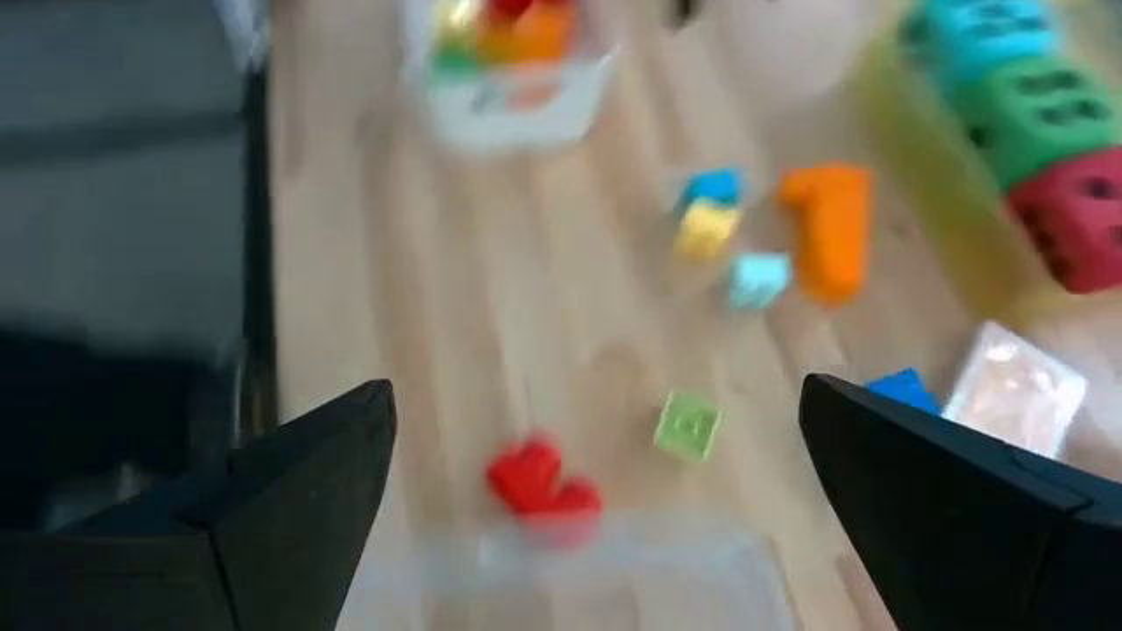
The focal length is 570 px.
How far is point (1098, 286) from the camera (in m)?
0.328
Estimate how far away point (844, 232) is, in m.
0.376
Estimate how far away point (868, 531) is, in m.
0.091
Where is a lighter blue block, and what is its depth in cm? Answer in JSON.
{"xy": [761, 270], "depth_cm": 36.2}
